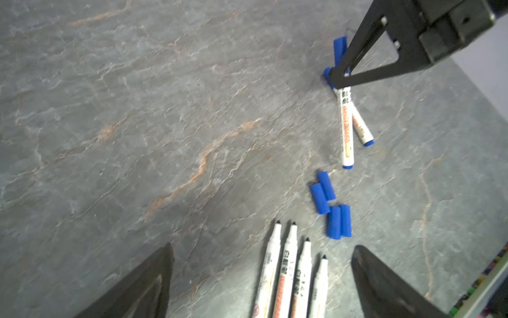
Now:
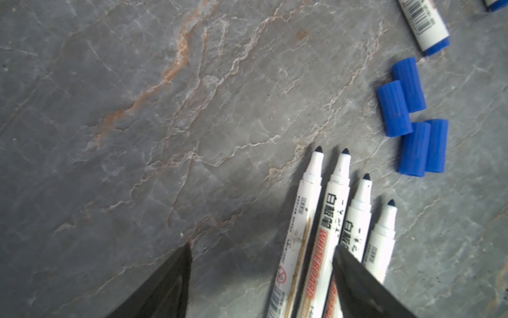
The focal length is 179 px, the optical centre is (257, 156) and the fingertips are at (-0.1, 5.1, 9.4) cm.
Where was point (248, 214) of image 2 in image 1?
[235, 266]
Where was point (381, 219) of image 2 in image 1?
[319, 268]
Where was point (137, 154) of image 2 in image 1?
[169, 225]
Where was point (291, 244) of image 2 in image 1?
[262, 285]
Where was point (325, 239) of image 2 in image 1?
[283, 281]
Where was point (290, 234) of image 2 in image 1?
[262, 278]
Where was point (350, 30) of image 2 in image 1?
[294, 155]
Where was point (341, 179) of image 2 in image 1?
[292, 241]
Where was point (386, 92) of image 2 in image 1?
[315, 188]
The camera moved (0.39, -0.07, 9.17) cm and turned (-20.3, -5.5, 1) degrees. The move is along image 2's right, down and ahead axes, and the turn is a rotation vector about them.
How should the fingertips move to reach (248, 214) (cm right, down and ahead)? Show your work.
Same point in image 1: (235, 266)
Lens distortion: small, but non-square pixels can throw off triangulation
Depth: about 11.9 cm
Right of the camera: about -0.6 cm
Down from the camera: about 3.6 cm
Offset = (right, down, depth) - fingertips = (-0.6, 3.6, 11.9) - (-0.1, 5.1, 9.4) = (-0.5, -1.5, 2.5) cm
Is that point where the fingertips would close? no
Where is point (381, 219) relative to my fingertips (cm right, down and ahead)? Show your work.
Same point in image 1: (319, 268)
Lens distortion: small
Corrected for the turn = (319, 268) rotated by (20.3, 5.5, -1) degrees = (330, 194)
Parallax in x = 330 - 381 = -51 px
Pixels from centre = 330 - 257 = 73 px
Depth = (focal length * move right - pixels from centre * move ahead) / parallax = (179 * 0.39 - 73 * 9.17) / (-51) = (69.81 - 669.41) / (-51) = -599.6 / (-51) = 11.8 cm
Right of the camera: about 8.3 cm
Down from the camera: about 3.8 cm
Offset = (right, down, depth) - fingertips = (8.3, 3.8, 11.8) - (-0.1, 5.1, 9.4) = (8.4, -1.3, 2.4) cm
Is that point where the fingertips would close? no
